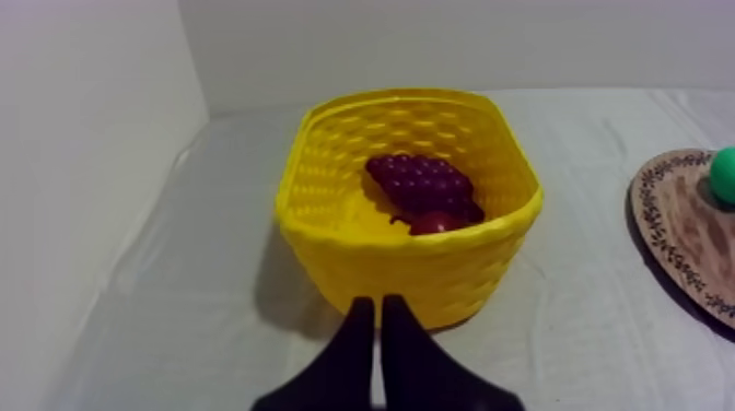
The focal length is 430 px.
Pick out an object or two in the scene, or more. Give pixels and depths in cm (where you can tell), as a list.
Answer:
- small red fruit (436,222)
- pale wall (86,164): 42.1 cm

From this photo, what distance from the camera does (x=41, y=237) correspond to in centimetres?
34.0

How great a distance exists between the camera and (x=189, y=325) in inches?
14.74

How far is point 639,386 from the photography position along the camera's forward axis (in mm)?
247

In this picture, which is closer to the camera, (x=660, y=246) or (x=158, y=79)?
(x=660, y=246)

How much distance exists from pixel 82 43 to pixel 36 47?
83mm

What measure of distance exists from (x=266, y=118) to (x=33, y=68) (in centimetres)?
41.9

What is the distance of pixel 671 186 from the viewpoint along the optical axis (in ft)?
1.308

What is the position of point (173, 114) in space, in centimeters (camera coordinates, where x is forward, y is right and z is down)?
(63.2, -31.9, -15.6)

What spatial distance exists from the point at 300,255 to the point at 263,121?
0.453 meters

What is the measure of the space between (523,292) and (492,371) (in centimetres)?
8.4

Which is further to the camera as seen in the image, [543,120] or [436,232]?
[543,120]

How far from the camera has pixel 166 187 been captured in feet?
1.964

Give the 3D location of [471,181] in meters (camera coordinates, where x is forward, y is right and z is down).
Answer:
(0.421, 0.106, -0.027)

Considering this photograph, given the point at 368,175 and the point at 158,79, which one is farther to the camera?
the point at 158,79

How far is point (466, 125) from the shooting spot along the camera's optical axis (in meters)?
0.423

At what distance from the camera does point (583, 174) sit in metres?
0.461

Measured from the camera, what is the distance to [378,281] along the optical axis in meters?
0.282
